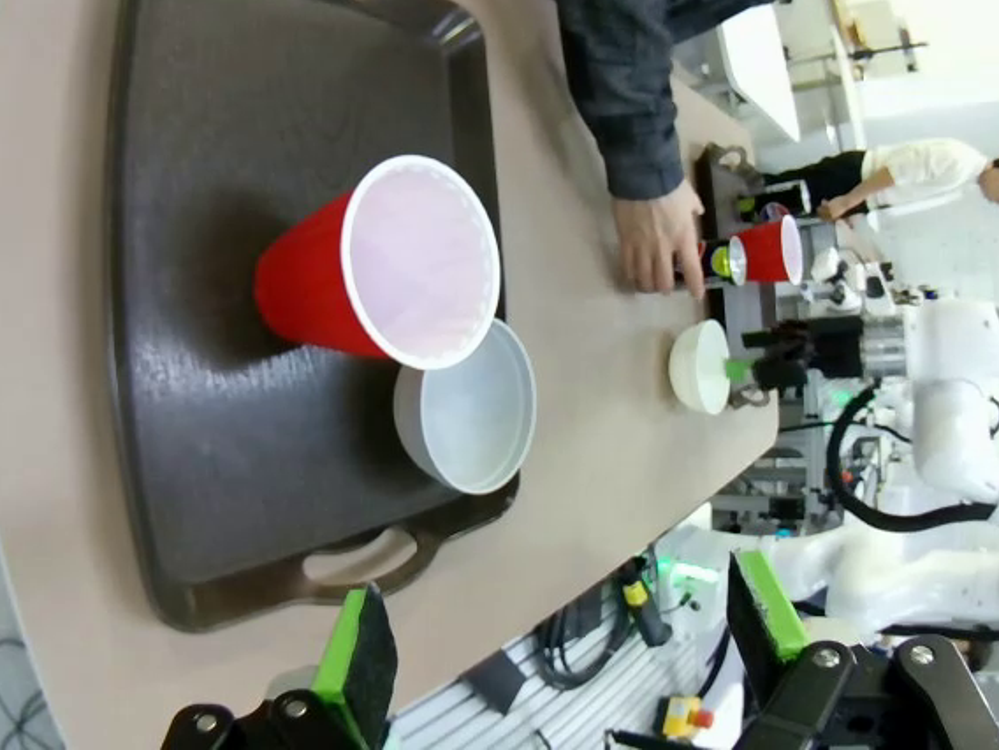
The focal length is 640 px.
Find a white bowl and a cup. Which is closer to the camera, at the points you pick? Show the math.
White bowl: at (465, 416), depth ≈ 44.4 cm
Cup: at (391, 273), depth ≈ 34.6 cm
Comparison: 34.6 < 44.4
Answer: cup
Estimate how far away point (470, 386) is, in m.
0.446
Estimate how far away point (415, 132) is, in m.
0.452
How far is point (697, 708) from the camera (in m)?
1.078
